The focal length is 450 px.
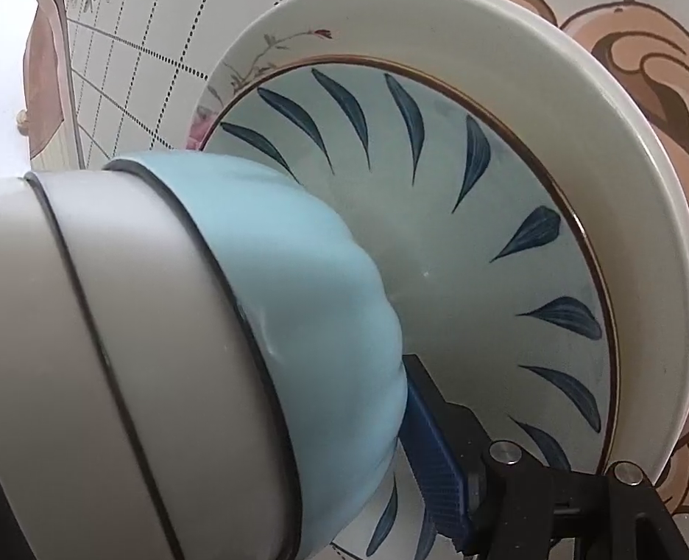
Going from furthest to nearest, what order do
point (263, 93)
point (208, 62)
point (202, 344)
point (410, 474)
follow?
point (208, 62), point (410, 474), point (263, 93), point (202, 344)

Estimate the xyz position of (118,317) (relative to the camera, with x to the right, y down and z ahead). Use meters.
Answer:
(-0.030, 0.006, 0.056)

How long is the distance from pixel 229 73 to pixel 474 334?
0.384ft

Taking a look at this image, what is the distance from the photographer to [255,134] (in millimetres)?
149

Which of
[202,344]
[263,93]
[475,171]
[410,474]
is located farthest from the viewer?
[410,474]

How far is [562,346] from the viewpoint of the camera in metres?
0.103

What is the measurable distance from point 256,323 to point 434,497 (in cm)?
5.5

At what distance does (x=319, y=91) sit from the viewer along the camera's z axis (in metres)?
0.123

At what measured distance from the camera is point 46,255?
5.5cm

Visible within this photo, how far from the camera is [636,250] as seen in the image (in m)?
0.072

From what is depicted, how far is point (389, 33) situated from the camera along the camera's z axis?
0.095 metres

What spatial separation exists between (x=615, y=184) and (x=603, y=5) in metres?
0.063

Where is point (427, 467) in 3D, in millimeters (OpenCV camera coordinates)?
(19, 40, 92)

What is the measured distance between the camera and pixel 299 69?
0.116 meters

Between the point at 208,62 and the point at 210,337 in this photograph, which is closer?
the point at 210,337

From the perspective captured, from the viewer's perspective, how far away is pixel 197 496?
5.7 cm

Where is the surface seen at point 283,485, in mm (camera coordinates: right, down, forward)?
(-9, 34, 68)

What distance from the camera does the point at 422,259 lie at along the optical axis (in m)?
0.134

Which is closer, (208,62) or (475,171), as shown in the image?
(475,171)

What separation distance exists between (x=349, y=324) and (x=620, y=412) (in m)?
0.062

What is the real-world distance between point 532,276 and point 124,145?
33.8cm

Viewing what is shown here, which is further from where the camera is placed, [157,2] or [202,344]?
[157,2]

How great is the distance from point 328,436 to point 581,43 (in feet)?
0.383
